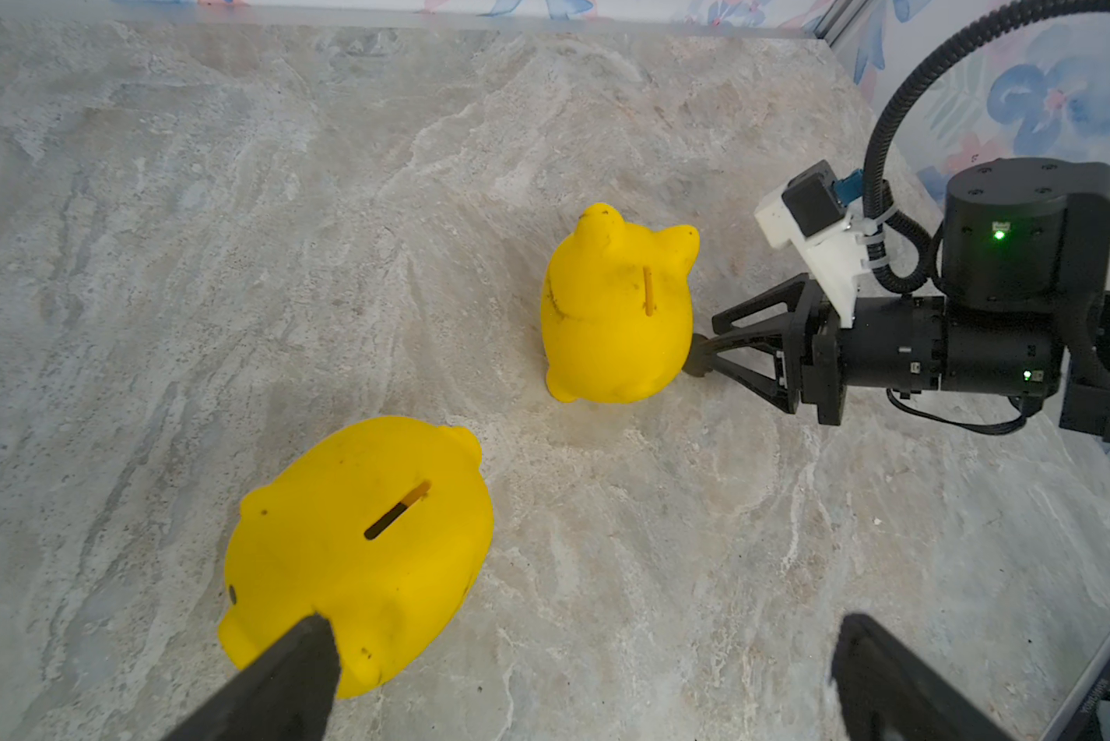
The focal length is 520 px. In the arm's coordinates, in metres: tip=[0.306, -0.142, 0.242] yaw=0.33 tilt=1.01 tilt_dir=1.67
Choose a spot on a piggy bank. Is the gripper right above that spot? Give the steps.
Piggy bank: at (618, 308)
Going straight down, the gripper lands at: (443, 640)
Gap right in the picture ~ 0.067 m
Gap up in the picture ~ 0.157 m
Picture right, in the arm's axes = (cos(yaw), sin(yaw)) = (cos(0.33), sin(0.33)) = (0.946, 0.324)
Picture up, in the arm's axes = (-sin(yaw), cos(yaw)) = (-0.324, 0.946)
Move = gap right * picture right + gap up * picture up = 0.067 * (0.946, 0.324) + 0.157 * (-0.324, 0.946) = (0.013, 0.170) m
Target = tip + move = (0.306, -0.142) + (0.013, 0.170) = (0.319, 0.028) m
Length of the move = sqrt(0.013**2 + 0.170**2) = 0.170 m
Lined up (within 0.02 m)? 0.170 >= 0.02, so no
